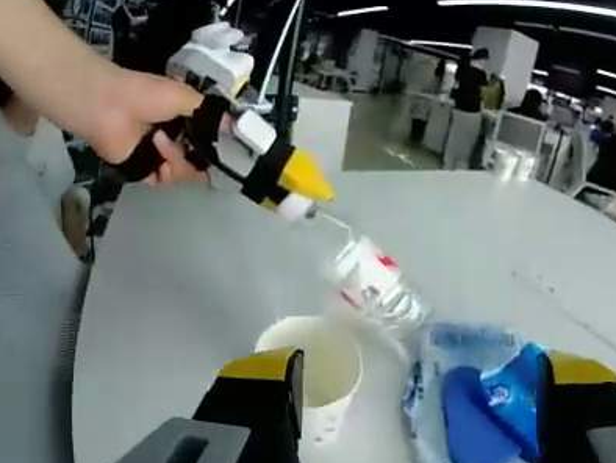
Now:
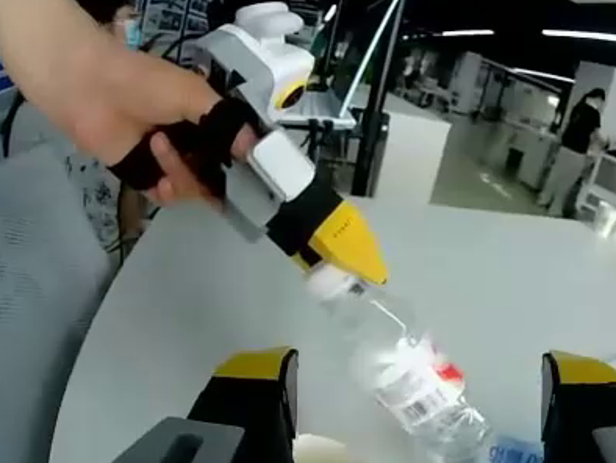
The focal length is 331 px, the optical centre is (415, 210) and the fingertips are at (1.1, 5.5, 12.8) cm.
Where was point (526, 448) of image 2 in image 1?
[458, 330]
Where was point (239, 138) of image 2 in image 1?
[223, 120]
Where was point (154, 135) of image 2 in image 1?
[155, 131]
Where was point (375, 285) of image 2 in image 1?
[325, 204]
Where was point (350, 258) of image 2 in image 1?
[308, 186]
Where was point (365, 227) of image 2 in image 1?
[314, 165]
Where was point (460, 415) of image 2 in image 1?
[404, 295]
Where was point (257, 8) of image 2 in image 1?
[210, 28]
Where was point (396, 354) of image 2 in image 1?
[348, 252]
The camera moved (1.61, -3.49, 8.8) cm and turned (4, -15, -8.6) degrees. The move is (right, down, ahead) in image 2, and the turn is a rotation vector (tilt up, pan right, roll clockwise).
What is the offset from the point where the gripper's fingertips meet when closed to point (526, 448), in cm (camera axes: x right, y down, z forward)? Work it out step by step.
In image 1: (458, 330)
Lens distortion: too large to triangulate
Estimated depth ≈ 20.0 cm
Right of the camera ≈ 8.7 cm
Down from the camera ≈ 18.7 cm
Offset = (right, down, depth) - fingertips = (8.7, 18.7, 20.0) - (1.1, 5.5, 12.8) = (7.6, 13.2, 7.2) cm
Would closing now pinch that exact spot? no
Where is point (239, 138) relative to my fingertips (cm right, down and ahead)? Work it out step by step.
In image 1: (223, 120)
Lens distortion: too large to triangulate
Estimated depth ≈ 14.2 cm
Right of the camera ≈ -8.6 cm
Down from the camera ≈ -3.5 cm
Offset = (right, down, depth) - fingertips = (-8.6, -3.5, 14.2) - (1.1, 5.5, 12.8) = (-9.7, -9.0, 1.4) cm
Would closing now pinch that exact spot? no
